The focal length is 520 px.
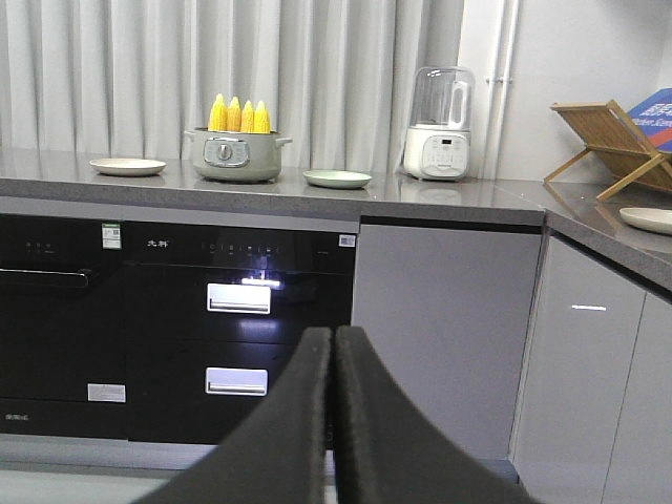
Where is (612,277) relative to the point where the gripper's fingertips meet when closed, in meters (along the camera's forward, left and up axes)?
(0.889, -0.524, -0.049)

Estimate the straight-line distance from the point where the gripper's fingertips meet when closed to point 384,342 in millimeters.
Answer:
1308

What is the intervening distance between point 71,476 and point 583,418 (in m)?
1.328

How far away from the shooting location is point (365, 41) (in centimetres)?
182.5

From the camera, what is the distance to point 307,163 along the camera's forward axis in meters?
1.899

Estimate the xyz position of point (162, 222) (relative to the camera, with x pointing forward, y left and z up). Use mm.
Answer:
(1310, 431, 34)

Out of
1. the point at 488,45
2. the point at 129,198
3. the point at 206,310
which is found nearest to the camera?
the point at 129,198

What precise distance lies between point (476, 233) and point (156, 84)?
1.210 m

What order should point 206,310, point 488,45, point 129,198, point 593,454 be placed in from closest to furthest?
1. point 593,454
2. point 129,198
3. point 206,310
4. point 488,45

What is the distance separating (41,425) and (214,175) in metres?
0.836

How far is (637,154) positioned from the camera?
4.855 feet

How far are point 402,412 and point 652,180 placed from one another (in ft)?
5.593

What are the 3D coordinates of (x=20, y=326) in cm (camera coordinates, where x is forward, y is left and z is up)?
(137.1, 81.4, -23.2)

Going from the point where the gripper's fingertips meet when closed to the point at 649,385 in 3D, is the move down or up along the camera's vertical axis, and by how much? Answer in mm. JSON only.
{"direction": "down", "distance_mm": 218}

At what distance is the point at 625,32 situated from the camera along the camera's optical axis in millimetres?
1794

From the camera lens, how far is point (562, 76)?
183.2 cm

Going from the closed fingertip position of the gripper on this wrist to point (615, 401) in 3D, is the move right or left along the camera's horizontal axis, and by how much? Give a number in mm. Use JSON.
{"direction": "right", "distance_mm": 512}

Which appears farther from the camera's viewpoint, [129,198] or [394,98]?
[394,98]

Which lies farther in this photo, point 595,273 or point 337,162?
point 337,162

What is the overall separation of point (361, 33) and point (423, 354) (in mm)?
1106

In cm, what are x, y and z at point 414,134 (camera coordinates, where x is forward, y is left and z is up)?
(173.3, -25.6, 33.2)

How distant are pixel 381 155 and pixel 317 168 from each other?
23.7 centimetres

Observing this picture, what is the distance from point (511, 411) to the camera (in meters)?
1.453

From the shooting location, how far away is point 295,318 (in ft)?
4.529

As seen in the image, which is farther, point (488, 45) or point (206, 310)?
point (488, 45)

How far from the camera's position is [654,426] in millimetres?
857

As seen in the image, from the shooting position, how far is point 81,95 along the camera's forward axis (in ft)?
6.097
